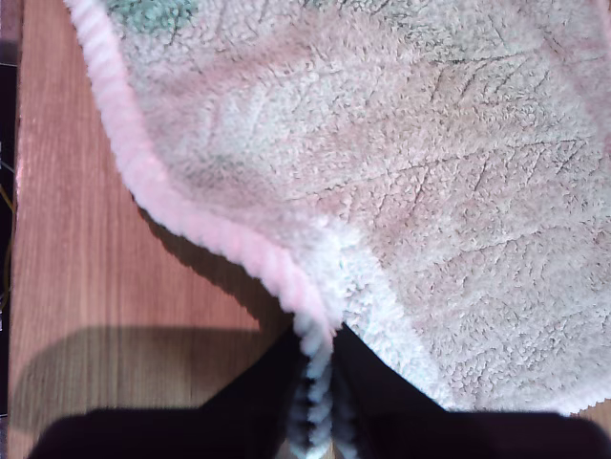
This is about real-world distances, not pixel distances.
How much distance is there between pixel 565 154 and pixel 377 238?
11.5 cm

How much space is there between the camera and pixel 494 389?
18.4 centimetres

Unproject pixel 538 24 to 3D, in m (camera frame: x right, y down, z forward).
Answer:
(0.109, -0.099, 0.208)

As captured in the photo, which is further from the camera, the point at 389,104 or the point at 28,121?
the point at 389,104

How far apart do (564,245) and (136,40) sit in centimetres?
19.8

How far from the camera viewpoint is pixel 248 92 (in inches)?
5.68

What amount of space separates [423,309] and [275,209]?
7.2 centimetres

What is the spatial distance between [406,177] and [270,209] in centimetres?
5.9

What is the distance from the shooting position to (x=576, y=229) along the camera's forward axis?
0.21 m

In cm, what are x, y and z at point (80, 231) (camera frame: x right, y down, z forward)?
(-7.0, 0.0, 13.2)

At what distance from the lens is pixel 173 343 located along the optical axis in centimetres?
14.0

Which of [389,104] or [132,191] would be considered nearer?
[132,191]

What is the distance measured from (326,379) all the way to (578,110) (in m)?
0.19

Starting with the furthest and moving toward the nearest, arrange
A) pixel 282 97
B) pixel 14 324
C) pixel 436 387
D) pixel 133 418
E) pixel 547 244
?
pixel 547 244
pixel 436 387
pixel 282 97
pixel 14 324
pixel 133 418

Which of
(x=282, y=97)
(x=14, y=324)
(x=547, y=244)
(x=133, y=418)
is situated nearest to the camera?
(x=133, y=418)

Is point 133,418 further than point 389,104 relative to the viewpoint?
No

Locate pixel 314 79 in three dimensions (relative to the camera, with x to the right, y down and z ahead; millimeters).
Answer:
(1, -54, 154)

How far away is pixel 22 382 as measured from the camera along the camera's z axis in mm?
123

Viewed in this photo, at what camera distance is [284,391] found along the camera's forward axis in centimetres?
8.4

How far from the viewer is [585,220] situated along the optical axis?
0.21m

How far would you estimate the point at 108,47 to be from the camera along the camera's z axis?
13.3 centimetres

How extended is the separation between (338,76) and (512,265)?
4.35 inches

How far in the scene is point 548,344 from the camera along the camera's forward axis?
7.76 inches
